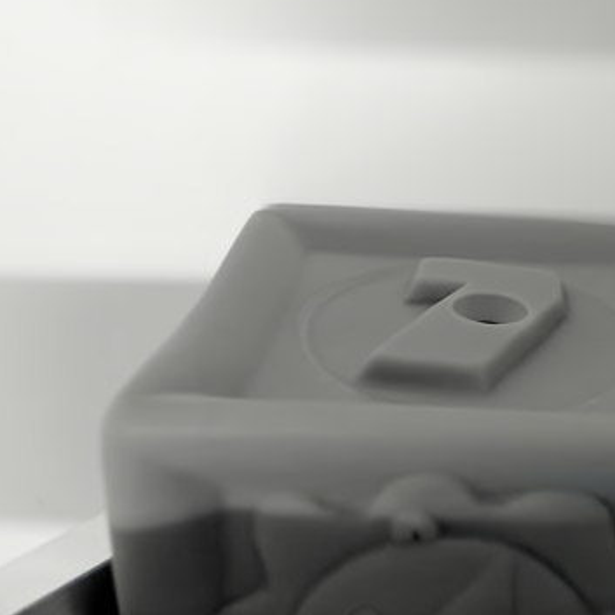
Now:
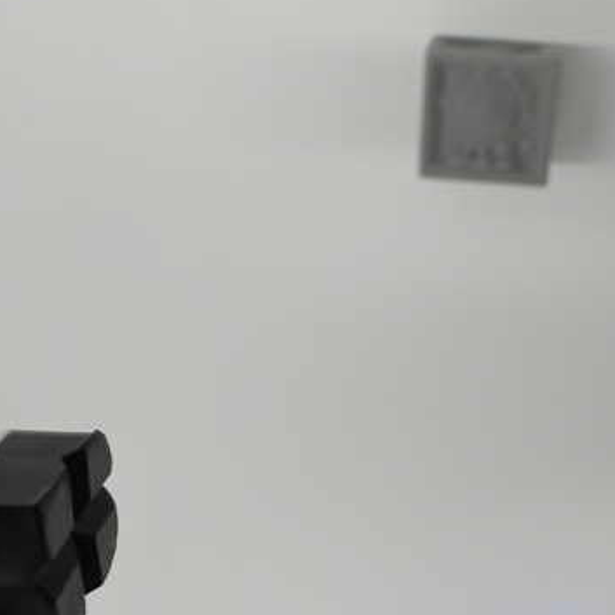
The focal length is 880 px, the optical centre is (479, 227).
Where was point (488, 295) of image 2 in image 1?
out of view
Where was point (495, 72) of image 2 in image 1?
[492, 509]
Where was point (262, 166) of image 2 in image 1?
out of view
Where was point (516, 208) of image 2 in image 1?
out of view
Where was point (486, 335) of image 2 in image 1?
out of view
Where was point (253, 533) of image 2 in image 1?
out of view
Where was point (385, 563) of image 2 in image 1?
out of view
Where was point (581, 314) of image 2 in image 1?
out of view
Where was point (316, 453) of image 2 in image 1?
out of view
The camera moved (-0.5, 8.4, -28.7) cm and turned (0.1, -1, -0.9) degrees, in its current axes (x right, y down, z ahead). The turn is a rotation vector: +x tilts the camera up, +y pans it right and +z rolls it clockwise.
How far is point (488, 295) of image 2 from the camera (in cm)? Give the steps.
In image 1: out of view, so can't triangulate
Depth ≈ 43.7 cm
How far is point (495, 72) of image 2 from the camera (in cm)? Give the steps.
In image 1: (492, 509)
Lens distortion: small
Corrected for the turn = (492, 509) rotated by (-0.1, 1, 0.9) degrees = (503, 511)
Disparity in y = 511 - 72 = 439 px
Pixels from centre = 511 - 227 = 284 px
Depth = (focal length × move down - pixels from centre × move ahead) / disparity = (880 × 8.4 - 284 × (-28.7)) / 439 = (7392 - (-8150.8)) / 439 = 15542.8 / 439 = 35.4 cm
